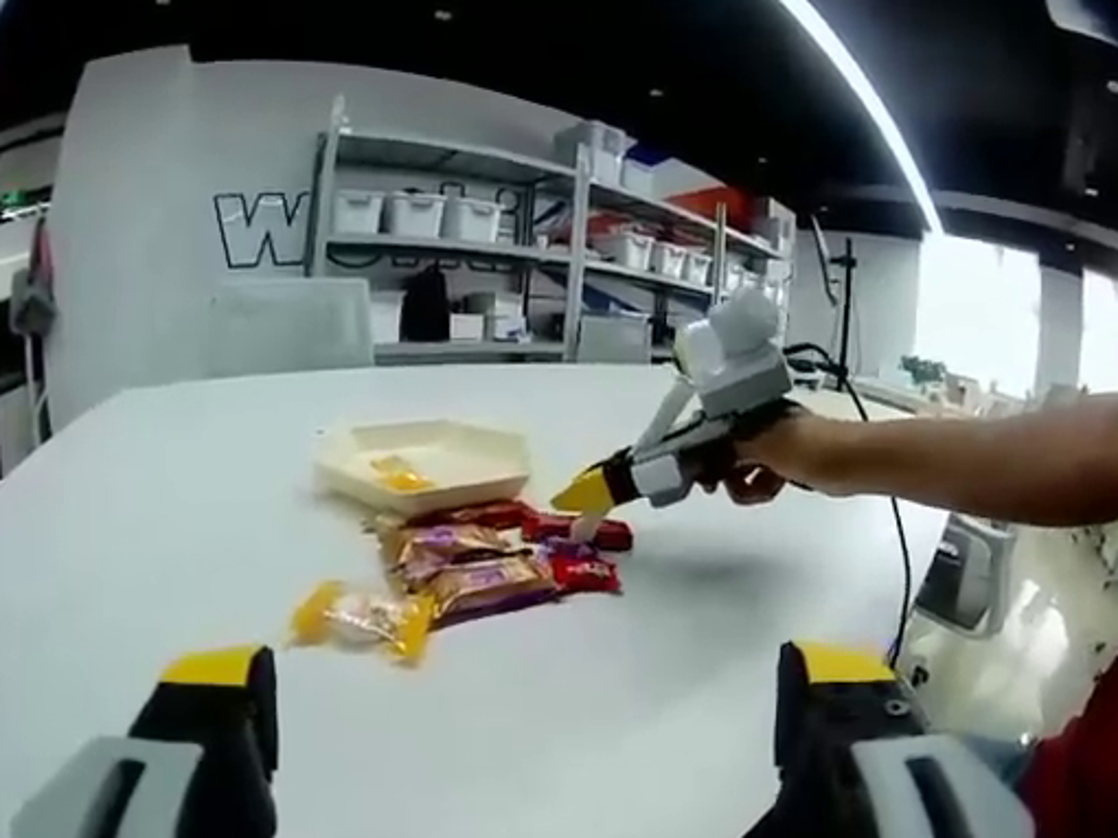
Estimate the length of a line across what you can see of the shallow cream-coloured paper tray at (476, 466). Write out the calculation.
Physical size ≈ 20.2 cm
Edges: (318, 468), (529, 468)
Size in the image = 529 - 318 = 211 px
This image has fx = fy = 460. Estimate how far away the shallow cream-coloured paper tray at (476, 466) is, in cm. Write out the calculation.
Depth = focal length · physical size / size in the image = 460 · 20.2 / 211 = 44.0 cm
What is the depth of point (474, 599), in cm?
25.4
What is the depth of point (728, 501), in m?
0.444
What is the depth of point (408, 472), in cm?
41.3
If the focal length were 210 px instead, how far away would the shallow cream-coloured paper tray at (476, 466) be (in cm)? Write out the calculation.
Depth = focal length · physical size / size in the image = 210 · 20.2 / 211 = 20.1 cm
